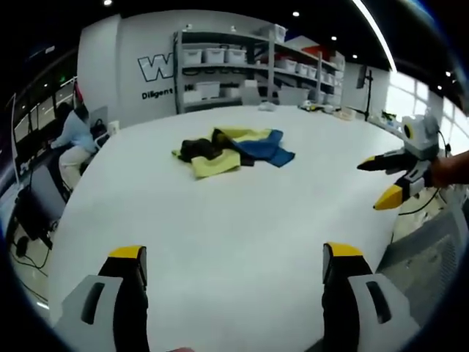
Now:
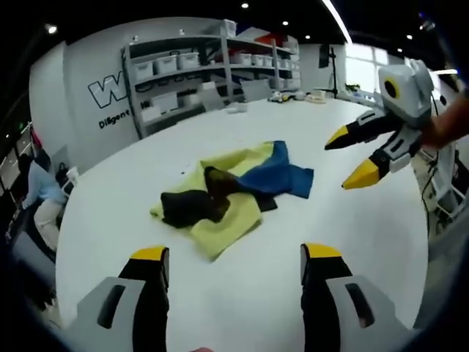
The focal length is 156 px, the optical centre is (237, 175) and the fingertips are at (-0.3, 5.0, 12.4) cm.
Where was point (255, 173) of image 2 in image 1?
[248, 143]
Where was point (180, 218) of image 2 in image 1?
[188, 153]
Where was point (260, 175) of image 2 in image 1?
[251, 145]
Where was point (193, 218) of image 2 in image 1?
[195, 154]
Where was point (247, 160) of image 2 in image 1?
[247, 135]
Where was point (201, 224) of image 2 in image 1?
[199, 158]
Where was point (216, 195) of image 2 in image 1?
[217, 148]
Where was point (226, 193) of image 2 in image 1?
[222, 148]
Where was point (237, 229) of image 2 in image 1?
[220, 167]
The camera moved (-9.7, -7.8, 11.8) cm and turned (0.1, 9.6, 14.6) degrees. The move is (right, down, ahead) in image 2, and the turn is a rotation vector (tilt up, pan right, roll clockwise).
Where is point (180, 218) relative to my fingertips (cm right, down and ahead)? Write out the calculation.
In image 1: (188, 153)
Lens distortion: small
Without the rotation = (188, 153) rotated by (-0.1, -9.6, -14.6) degrees = (153, 169)
Parallax in y = 169 − 218 = -49 px
Pixels from centre = 169 − 175 = -6 px
Depth = (focal length × move down − pixels from centre × move ahead) ÷ parallax = (156 × (-7.8) − (-6) × 11.8) ÷ (-49) = (-1216.8 − (-70.8)) ÷ (-49) = -1146 ÷ (-49) = 23.4 cm
Right of the camera ≈ -9.3 cm
Down from the camera ≈ 6.9 cm
Offset = (right, down, depth) − fingertips = (-9.3, 6.9, 23.4) − (-0.3, 5.0, 12.4) = (-9.0, 1.9, 11.0) cm
Would the fingertips close on that exact spot? no
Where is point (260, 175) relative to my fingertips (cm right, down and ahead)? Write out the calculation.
In image 1: (251, 145)
Lens distortion: small
Without the rotation = (251, 145) rotated by (-0.1, -9.6, -14.6) degrees = (217, 146)
Parallax in x = 217 − 260 = -43 px
Pixels from centre = 217 − 237 = -20 px
Depth = (focal length × move right − pixels from centre × move ahead) ÷ parallax = (156 × (-9.7) − (-20) × 11.8) ÷ (-43) = (-1513.2 − (-236)) ÷ (-43) = -1277.2 ÷ (-43) = 29.7 cm
Right of the camera = (x − centre x) × depth ÷ focal length = (260 − 237) × 29.7 ÷ 156 = 4.4 cm
Down from the camera = (y − centre y) × depth ÷ focal length = (175 − 175) × 29.7 ÷ 156 = 0.0 cm
Offset = (right, down, depth) − fingertips = (4.4, 0.0, 29.7) − (-0.3, 5.0, 12.4) = (4.7, -5.0, 17.3) cm
Would the fingertips close on that exact spot? no
